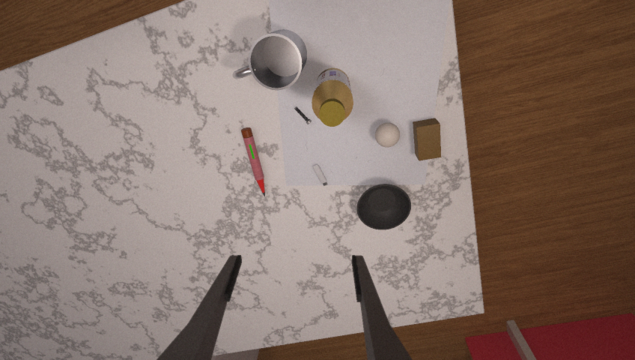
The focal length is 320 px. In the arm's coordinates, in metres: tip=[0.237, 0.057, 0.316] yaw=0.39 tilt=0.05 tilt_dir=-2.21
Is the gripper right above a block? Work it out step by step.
Block: pixel (427, 139)
Spot straight below the gripper: (319, 112)
Gap right in the picture ≈ 0.166 m
Gap up in the picture ≈ -0.078 m
Picture right, in the arm's axes = (cos(yaw), sin(yaw)) = (cos(0.39), sin(0.39)) = (0.925, 0.380)
Picture up, in the arm's axes = (-sin(yaw), cos(yaw)) = (-0.380, 0.925)
Move = gap right × picture right + gap up × picture up = 0.166 × (0.925, 0.380) + (-0.078) × (-0.380, 0.925) = (0.183, -0.009) m
Target = tip + move = (0.237, 0.057) + (0.183, -0.009) = (0.420, 0.048) m
Distance to move = √(0.183² + (-0.009)²) = 0.183 m
Lined up (within 0.02 m)? 0.183 ≥ 0.02, so no
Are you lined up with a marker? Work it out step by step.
Marker: pixel (253, 157)
Spot straight below the gripper: (319, 112)
Gap right in the picture ≈ -0.119 m
Gap up in the picture ≈ -0.121 m
Picture right, in the arm's axes = (cos(yaw), sin(yaw)) = (cos(0.39), sin(0.39)) = (0.925, 0.380)
Picture up, in the arm's axes = (-sin(yaw), cos(yaw)) = (-0.380, 0.925)
Move = gap right × picture right + gap up × picture up = -0.119 × (0.925, 0.380) + (-0.121) × (-0.380, 0.925) = (-0.064, -0.157) m
Target = tip + move = (0.237, 0.057) + (-0.064, -0.157) = (0.173, -0.100) m
Distance to move = √((-0.064)² + (-0.157)²) = 0.170 m
Lined up (within 0.02 m)? 0.170 ≥ 0.02, so no
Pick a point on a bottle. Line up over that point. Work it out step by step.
Bottle: pixel (332, 97)
Spot straight below the gripper: (319, 112)
Gap right in the picture ≈ 0.015 m
Gap up in the picture ≈ 0.012 m
Picture right, in the arm's axes = (cos(yaw), sin(yaw)) = (cos(0.39), sin(0.39)) = (0.925, 0.380)
Picture up, in the arm's axes = (-sin(yaw), cos(yaw)) = (-0.380, 0.925)
Move = gap right × picture right + gap up × picture up = 0.015 × (0.925, 0.380) + 0.012 × (-0.380, 0.925) = (0.009, 0.017) m
Target = tip + move = (0.237, 0.057) + (0.009, 0.017) = (0.246, 0.074) m
Distance to move = √(0.009² + 0.017²) = 0.019 m
Lined up to begin with (within 0.02 m)? 0.019 < 0.02, so yes
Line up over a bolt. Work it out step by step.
Bolt: pixel (302, 115)
Spot straight below the gripper: (319, 112)
Gap right in the picture ≈ -0.034 m
Gap up in the picture ≈ -0.050 m
Picture right, in the arm's axes = (cos(yaw), sin(yaw)) = (cos(0.39), sin(0.39)) = (0.925, 0.380)
Picture up, in the arm's axes = (-sin(yaw), cos(yaw)) = (-0.380, 0.925)
Move = gap right × picture right + gap up × picture up = -0.034 × (0.925, 0.380) + (-0.050) × (-0.380, 0.925) = (-0.012, -0.059) m
Target = tip + move = (0.237, 0.057) + (-0.012, -0.059) = (0.225, -0.002) m
Distance to move = √((-0.012)² + (-0.059)²) = 0.060 m
Lined up to begin with (within 0.02 m)? 0.060 ≥ 0.02, so no
